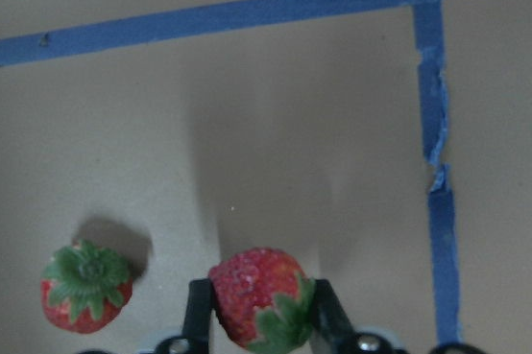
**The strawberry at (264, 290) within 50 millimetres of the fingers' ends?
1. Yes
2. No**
1

